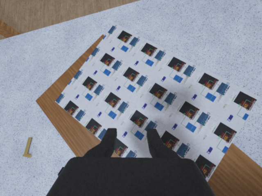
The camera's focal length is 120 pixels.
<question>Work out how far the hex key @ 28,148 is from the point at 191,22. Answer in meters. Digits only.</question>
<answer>0.403</answer>
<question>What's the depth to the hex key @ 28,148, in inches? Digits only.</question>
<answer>9.2</answer>
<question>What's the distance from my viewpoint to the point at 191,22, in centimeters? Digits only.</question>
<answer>23.5</answer>
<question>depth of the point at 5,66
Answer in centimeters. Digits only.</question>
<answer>29.1</answer>
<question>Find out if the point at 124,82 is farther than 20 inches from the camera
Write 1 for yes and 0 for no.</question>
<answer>0</answer>
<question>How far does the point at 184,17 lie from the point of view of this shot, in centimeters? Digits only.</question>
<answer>23.9</answer>
